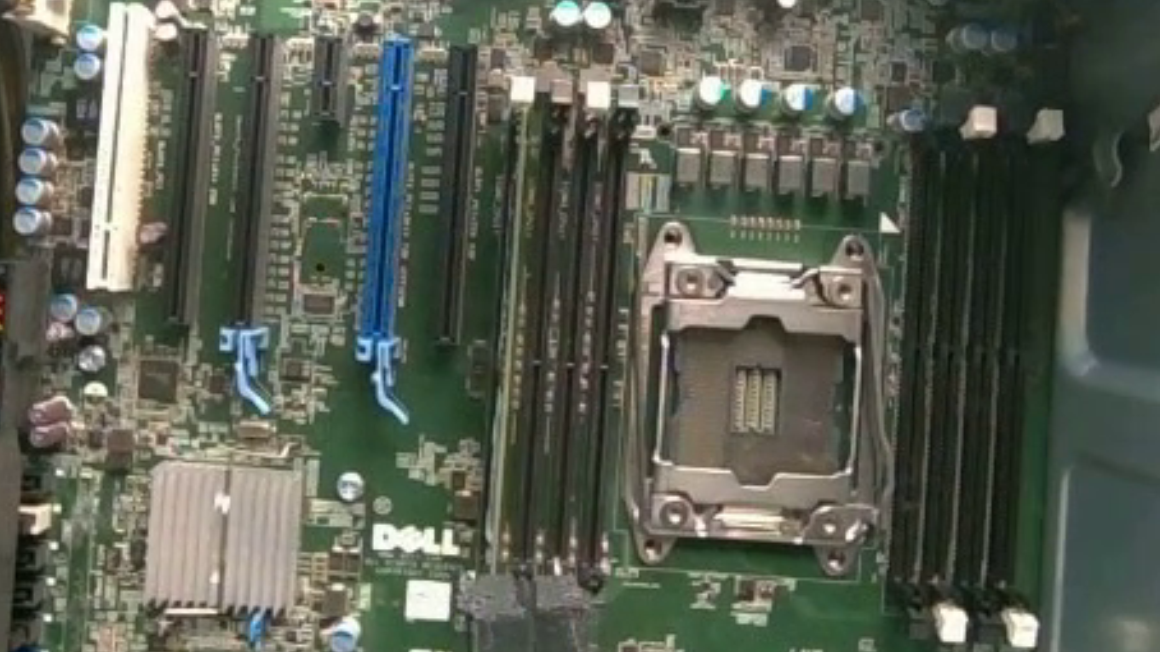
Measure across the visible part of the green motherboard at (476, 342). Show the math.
Physical span ~ 30.6 cm
Endpoints: (54, 341), (1048, 344)
Span in the image = sqrt((1048 - 54)**2 + (344 - 341)**2) = 994 px
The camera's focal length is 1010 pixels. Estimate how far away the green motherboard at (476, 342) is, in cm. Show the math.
Depth = focal length * physical span / span in the image = 1010 * 30.6 / 994 = 31.1 cm
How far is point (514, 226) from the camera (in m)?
0.309
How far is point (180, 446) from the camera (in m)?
0.310
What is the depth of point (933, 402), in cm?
30.6
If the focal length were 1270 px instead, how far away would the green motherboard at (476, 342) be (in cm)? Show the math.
Depth = focal length * physical span / span in the image = 1270 * 30.6 / 994 = 39.1 cm
